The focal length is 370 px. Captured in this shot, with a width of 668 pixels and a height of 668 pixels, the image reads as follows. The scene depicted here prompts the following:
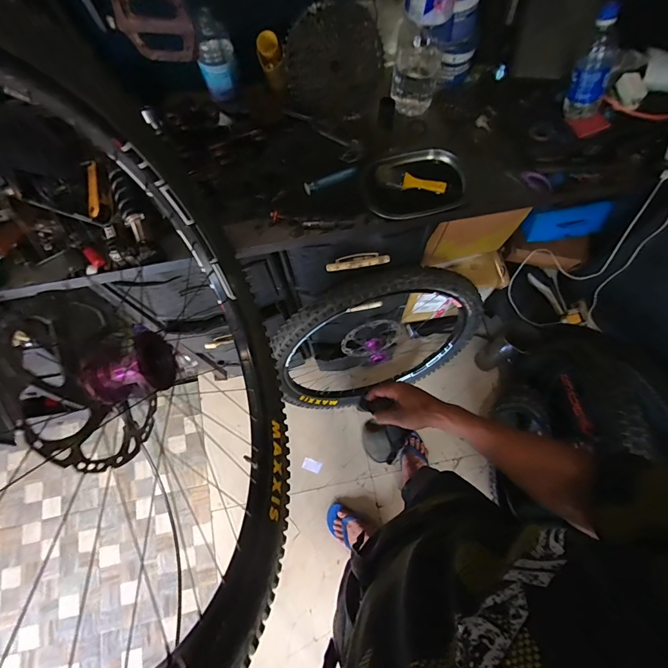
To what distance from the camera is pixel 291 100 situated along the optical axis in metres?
0.814

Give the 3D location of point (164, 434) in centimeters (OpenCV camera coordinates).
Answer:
(-64.7, 38.9, 144.8)

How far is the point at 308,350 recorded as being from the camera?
57.40 inches

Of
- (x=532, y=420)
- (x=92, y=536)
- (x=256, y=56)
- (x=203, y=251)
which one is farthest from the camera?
(x=92, y=536)

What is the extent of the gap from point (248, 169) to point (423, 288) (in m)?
0.480

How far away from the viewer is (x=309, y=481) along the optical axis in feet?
4.577

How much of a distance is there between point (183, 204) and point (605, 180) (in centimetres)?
89.2

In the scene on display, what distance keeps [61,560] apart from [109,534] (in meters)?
0.151

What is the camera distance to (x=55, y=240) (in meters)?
0.736

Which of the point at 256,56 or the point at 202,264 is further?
the point at 256,56

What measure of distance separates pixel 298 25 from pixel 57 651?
195.2 centimetres

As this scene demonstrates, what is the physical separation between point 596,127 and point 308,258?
65.3cm

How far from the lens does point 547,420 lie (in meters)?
1.207

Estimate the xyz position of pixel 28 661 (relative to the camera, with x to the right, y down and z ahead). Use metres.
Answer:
(-0.999, 1.076, 1.219)

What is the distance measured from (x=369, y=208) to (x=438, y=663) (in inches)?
26.94

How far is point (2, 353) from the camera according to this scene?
89.1 cm

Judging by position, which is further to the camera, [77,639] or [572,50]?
[77,639]

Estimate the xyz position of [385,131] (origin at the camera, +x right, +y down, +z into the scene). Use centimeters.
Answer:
(11.2, -43.6, 82.6)

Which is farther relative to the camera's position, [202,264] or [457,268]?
[457,268]

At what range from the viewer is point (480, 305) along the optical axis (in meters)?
1.089

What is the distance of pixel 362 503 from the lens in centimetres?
133.3

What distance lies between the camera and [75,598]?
1.287m

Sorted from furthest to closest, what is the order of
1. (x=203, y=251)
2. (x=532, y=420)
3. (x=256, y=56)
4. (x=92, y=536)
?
(x=92, y=536) > (x=532, y=420) > (x=256, y=56) > (x=203, y=251)
